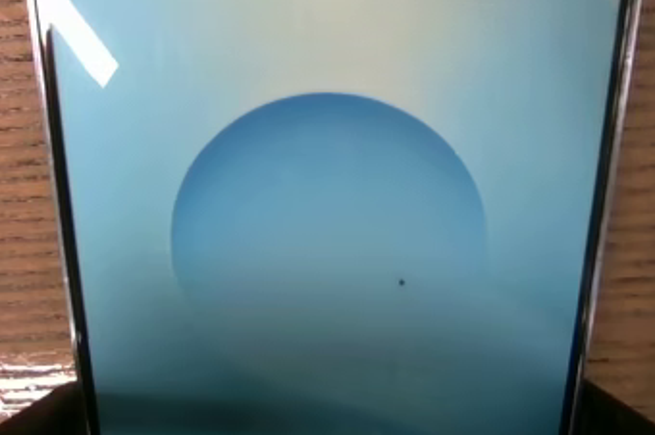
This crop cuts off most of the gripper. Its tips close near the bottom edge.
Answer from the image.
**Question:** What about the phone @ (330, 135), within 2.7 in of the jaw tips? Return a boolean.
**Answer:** true

